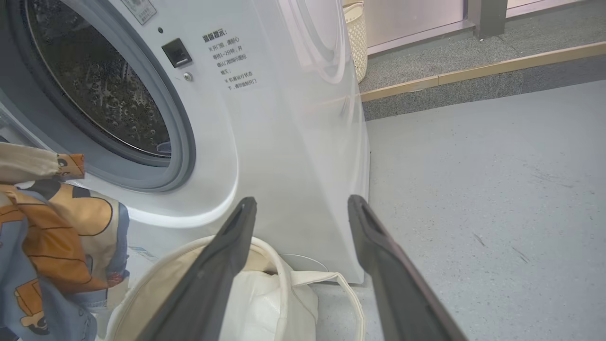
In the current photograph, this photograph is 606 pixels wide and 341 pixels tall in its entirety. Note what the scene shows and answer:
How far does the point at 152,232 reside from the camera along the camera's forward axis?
500mm

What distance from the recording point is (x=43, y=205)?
7.77 inches

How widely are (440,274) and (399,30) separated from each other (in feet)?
3.425

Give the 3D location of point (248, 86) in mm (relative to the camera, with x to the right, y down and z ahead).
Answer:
(-46, -73, 208)

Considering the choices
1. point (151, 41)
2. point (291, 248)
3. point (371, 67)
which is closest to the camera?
point (151, 41)

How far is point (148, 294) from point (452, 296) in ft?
1.737

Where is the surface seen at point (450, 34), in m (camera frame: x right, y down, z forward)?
(0.618, -0.552, 0.931)

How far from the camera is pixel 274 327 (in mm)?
348

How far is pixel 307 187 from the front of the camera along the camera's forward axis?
0.926 feet

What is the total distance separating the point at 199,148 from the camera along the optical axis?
1.016 feet

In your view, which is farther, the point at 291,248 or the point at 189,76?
the point at 291,248

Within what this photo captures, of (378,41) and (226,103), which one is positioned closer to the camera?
(226,103)

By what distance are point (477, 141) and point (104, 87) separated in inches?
35.74

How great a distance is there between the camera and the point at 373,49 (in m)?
1.051

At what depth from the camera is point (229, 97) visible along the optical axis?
22.1 centimetres

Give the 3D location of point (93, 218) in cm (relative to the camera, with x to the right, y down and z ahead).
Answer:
(-19.8, 4.7, 21.9)

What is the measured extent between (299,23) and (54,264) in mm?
316

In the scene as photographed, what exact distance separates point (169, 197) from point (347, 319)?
0.391 m

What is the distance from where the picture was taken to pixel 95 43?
44.7 centimetres

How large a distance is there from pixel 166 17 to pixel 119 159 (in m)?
0.338

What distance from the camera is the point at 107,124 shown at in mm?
455

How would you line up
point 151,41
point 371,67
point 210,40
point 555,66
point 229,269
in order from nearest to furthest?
point 229,269 → point 210,40 → point 151,41 → point 555,66 → point 371,67

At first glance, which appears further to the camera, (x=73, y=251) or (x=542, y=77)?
(x=542, y=77)
